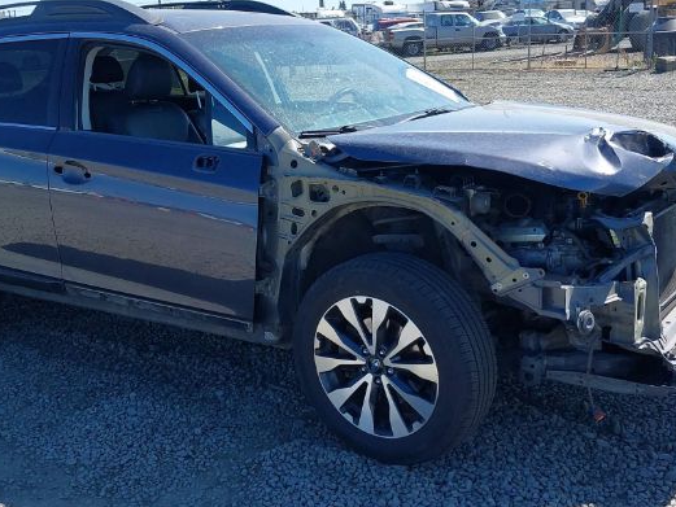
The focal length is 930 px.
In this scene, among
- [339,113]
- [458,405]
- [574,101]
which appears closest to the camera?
[458,405]

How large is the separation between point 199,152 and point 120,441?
1.43 m

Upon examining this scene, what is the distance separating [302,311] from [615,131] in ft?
5.29

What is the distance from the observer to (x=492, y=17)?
47190 mm

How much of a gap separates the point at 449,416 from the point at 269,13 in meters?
2.99

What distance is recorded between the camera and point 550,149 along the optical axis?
3.86 metres

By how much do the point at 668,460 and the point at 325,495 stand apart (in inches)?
57.8

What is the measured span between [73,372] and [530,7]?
57.3 metres

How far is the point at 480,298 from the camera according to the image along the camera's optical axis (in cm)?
410

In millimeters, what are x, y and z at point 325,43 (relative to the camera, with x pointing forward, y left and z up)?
(5313, 75, 1209)

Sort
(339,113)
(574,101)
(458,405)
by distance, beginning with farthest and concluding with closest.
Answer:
(574,101) → (339,113) → (458,405)

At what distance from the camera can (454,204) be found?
3.80 m

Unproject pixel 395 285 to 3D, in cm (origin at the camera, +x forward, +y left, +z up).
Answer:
(382, -23, -13)

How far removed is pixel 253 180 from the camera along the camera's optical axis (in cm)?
419

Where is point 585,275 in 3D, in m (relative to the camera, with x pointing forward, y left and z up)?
(3.82, -1.00, -0.09)

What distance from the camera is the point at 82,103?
194 inches

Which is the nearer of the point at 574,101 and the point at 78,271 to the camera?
the point at 78,271

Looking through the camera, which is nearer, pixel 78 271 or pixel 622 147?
pixel 622 147

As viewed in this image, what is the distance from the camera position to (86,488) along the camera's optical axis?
4.00 meters

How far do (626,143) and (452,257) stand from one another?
0.96 metres

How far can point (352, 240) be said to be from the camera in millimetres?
4308

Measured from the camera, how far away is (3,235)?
5.22 meters

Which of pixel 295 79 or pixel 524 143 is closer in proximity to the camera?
pixel 524 143
